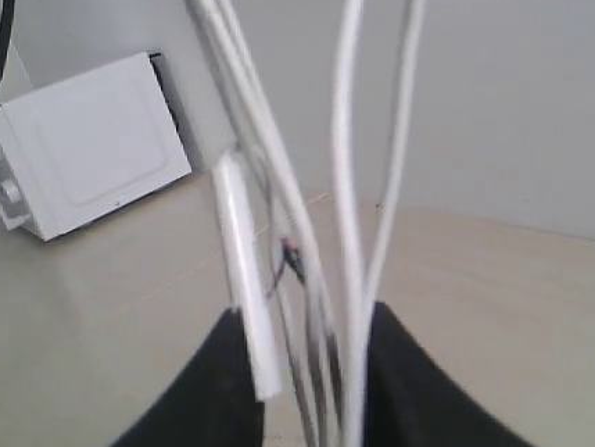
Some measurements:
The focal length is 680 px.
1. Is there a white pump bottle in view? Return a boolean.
false
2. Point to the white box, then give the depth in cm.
(82, 143), 119.8cm
